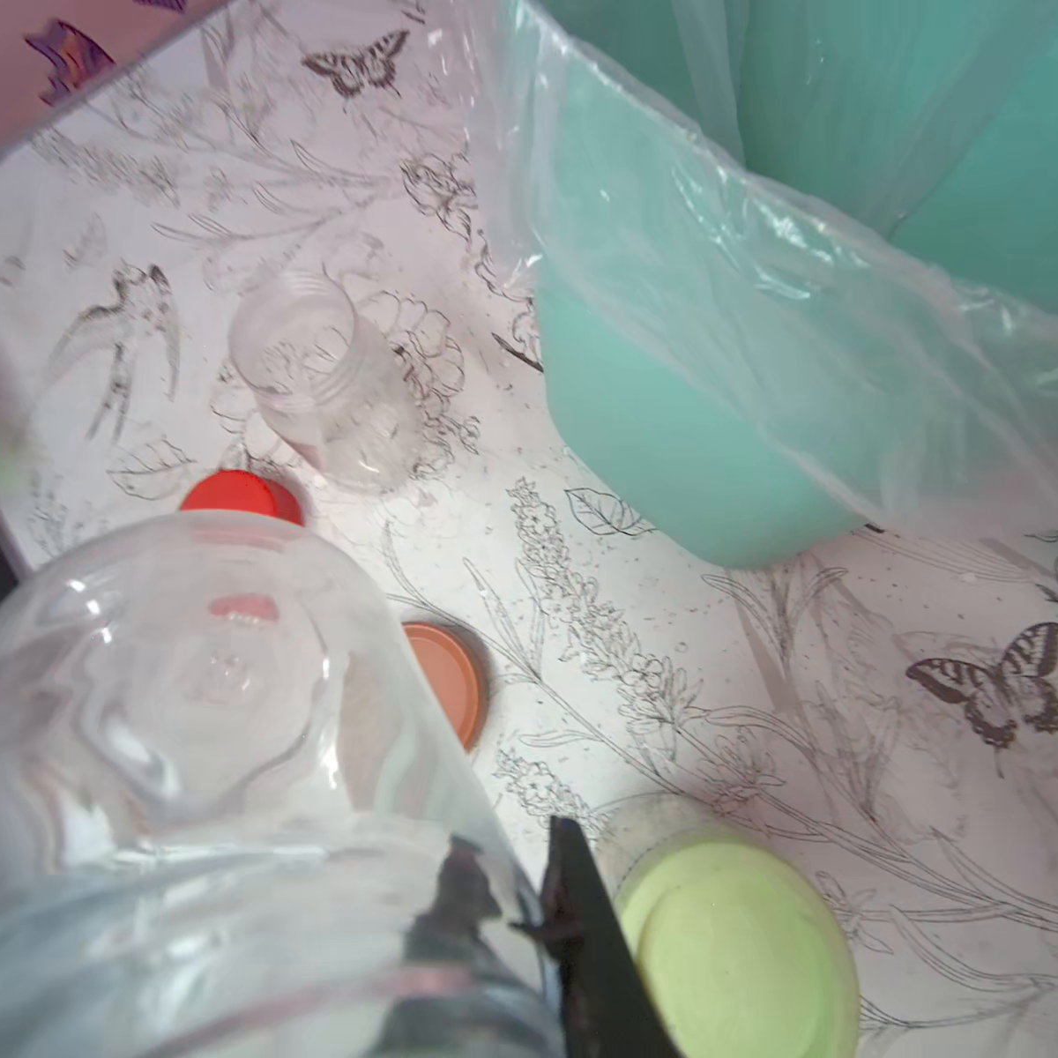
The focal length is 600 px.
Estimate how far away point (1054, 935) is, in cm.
30.4
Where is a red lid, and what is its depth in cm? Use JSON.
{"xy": [230, 490], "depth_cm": 36.5}
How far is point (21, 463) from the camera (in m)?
0.415
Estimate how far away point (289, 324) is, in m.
0.277
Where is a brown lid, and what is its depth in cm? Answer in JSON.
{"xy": [453, 674], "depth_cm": 33.8}
